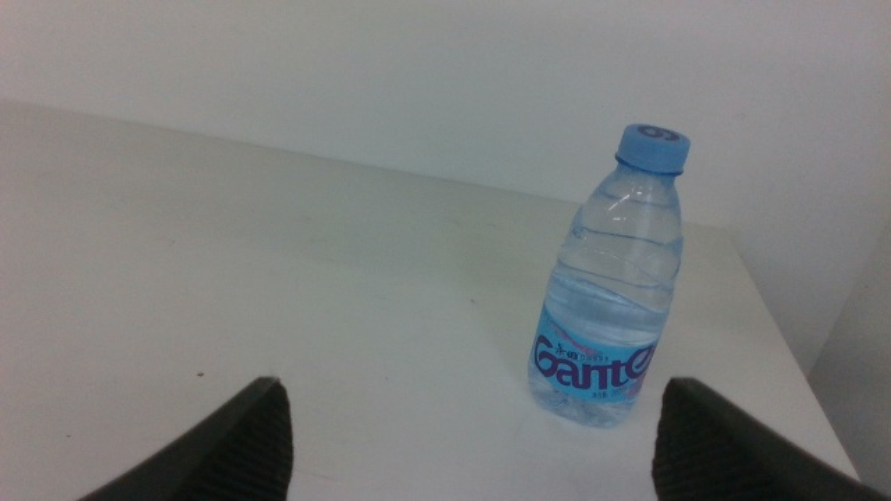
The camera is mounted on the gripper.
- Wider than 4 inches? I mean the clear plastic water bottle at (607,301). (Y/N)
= N
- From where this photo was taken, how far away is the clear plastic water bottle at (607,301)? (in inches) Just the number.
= 12.5
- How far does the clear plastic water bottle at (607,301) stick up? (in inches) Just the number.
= 6.5
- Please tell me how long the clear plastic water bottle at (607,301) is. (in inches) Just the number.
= 6.5
